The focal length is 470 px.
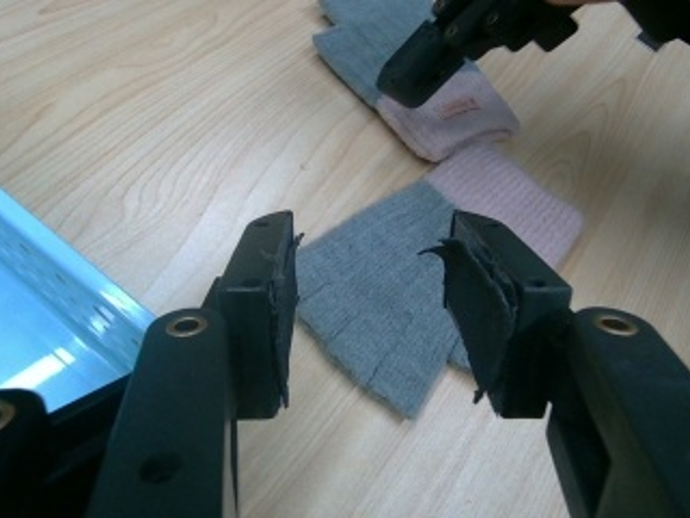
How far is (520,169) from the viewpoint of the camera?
11.44 inches

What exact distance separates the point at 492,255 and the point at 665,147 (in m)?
0.327

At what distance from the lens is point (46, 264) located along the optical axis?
133 mm

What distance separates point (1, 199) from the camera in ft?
0.416

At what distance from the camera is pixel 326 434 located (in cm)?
19.6

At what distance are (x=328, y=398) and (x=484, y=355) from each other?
0.406ft

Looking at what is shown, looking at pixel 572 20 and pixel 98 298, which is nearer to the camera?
pixel 98 298

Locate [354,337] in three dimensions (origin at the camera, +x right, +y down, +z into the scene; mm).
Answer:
(4, 35, 211)

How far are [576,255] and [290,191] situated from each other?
0.548ft

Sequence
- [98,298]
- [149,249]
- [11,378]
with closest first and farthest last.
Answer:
[98,298] < [11,378] < [149,249]

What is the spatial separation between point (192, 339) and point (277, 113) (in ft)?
0.739

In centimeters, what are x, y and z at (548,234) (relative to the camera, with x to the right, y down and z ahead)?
(11.8, -1.4, 27.1)

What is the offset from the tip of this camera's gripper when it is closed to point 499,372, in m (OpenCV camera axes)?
(0.024, 0.025, -0.023)

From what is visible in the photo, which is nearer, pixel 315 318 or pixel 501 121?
pixel 315 318

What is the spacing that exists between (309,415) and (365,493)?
38mm

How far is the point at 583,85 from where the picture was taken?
1.146 feet

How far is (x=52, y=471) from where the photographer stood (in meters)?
0.061

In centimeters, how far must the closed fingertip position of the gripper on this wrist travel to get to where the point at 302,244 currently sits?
12.9

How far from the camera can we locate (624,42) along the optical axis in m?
0.391

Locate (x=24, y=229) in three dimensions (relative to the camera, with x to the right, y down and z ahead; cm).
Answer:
(-8.6, -0.8, 12.5)

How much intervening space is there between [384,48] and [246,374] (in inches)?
10.90

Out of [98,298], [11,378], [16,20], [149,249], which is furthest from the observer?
[16,20]

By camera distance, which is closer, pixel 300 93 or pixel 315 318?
pixel 315 318

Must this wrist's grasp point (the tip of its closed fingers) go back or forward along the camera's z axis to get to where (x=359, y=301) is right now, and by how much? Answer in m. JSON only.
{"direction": "forward", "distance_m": 0.112}

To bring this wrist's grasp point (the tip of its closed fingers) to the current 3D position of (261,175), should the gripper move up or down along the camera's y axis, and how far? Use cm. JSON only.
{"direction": "up", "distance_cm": 4.0}

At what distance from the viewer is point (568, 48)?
370 mm

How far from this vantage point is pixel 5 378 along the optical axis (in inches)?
7.07
